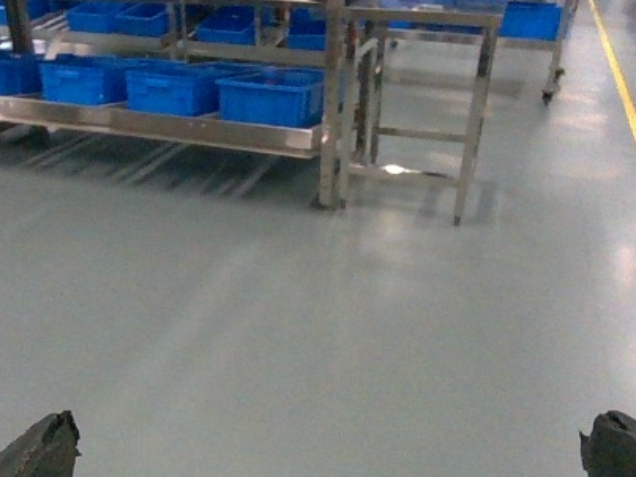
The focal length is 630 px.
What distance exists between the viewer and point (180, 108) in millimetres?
2560

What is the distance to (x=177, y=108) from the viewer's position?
2.564 meters

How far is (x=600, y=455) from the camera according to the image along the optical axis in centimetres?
9.8

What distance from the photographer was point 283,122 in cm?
242.5

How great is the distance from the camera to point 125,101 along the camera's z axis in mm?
2830

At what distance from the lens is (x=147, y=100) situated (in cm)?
258.7

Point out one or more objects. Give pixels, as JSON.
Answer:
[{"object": "steel table", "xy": [425, 15]}]

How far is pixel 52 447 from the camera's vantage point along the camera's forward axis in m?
0.084

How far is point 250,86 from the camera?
241.2cm
